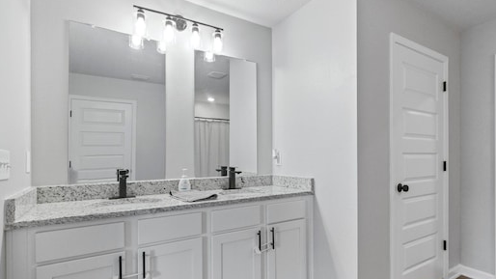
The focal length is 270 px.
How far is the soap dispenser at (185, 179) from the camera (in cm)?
201.8
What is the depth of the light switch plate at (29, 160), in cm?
152.0
